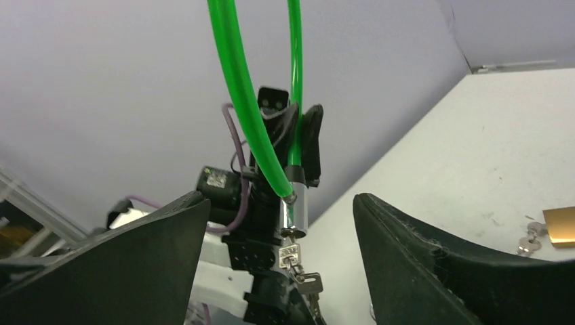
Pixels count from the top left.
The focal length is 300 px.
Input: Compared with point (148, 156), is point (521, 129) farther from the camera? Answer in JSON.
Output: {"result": false}
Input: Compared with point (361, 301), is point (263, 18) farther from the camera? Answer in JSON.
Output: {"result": true}
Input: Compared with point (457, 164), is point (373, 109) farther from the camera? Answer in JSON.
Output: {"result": true}
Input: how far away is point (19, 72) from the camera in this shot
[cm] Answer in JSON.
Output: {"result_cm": 56.2}
